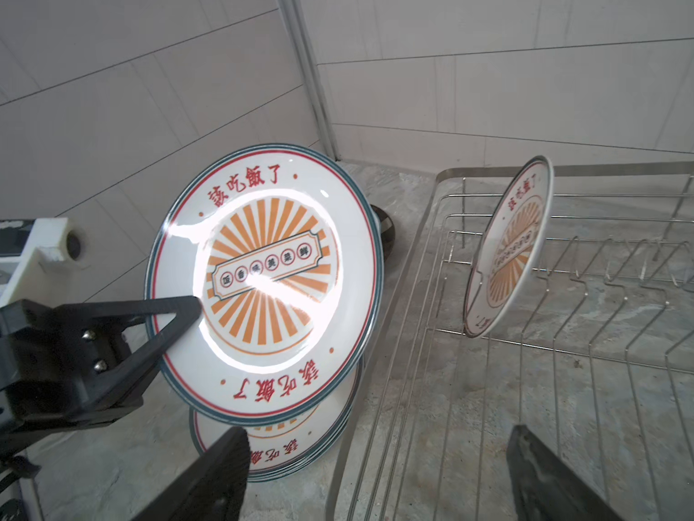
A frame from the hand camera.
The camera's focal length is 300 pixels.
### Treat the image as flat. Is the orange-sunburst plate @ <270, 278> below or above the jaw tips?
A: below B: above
B

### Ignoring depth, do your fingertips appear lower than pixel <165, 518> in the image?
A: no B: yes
A

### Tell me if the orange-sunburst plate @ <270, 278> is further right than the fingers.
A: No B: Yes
A

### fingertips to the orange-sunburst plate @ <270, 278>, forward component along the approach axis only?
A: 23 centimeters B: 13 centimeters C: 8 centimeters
B

